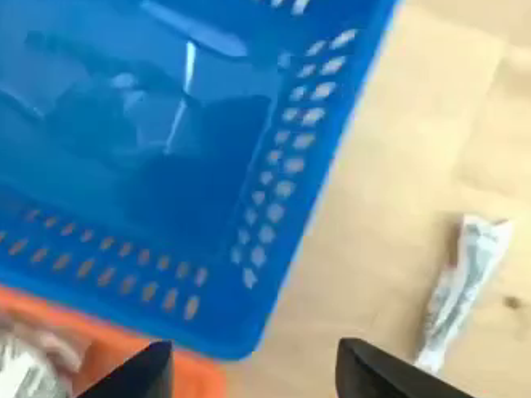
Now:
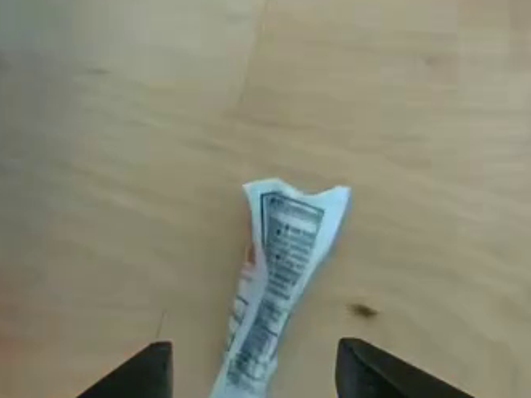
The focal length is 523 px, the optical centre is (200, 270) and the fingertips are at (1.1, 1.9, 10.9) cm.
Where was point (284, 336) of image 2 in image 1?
[467, 316]
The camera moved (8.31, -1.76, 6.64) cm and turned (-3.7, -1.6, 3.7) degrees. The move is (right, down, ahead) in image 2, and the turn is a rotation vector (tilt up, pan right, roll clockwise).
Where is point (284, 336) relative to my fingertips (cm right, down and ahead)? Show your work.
Same point in image 1: (467, 316)
Lens distortion: small
Corrected for the turn = (467, 316) rotated by (3.7, 1.6, -3.7) degrees = (486, 265)
Parallax in x = 486 - 284 = 202 px
Pixels from centre = 486 - 200 = 286 px
Depth = (focal length · move right - pixels from centre · move ahead) / parallax = (523 · 8.31 - 286 · 6.64) / 202 = (4346.13 - 1899.04) / 202 = 2447.09 / 202 = 12.1 cm
Right of the camera = (x - centre x) · depth / focal length = (284 - 200) · 12.1 / 523 = 1.9 cm
Down from the camera = (y - centre y) · depth / focal length = (336 - 270) · 12.1 / 523 = 1.5 cm
From the fingertips = (right, down, depth) - fingertips = (1.9, 1.5, 12.1) - (1.1, 1.9, 10.9) = (0.8, -0.4, 1.2) cm
Between the fingers? maybe
